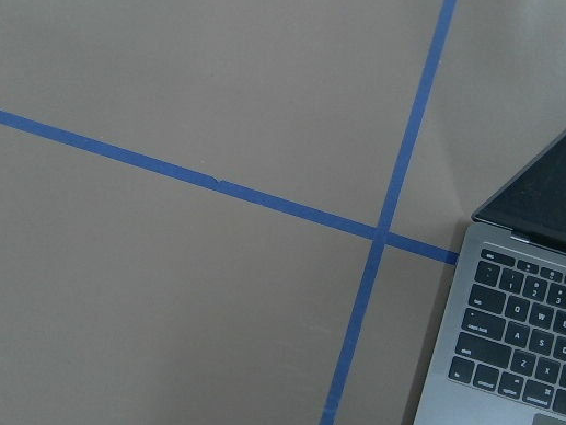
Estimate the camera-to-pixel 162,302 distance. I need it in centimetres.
38.7
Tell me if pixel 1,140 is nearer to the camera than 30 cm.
No
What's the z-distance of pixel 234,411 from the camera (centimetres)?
38.4
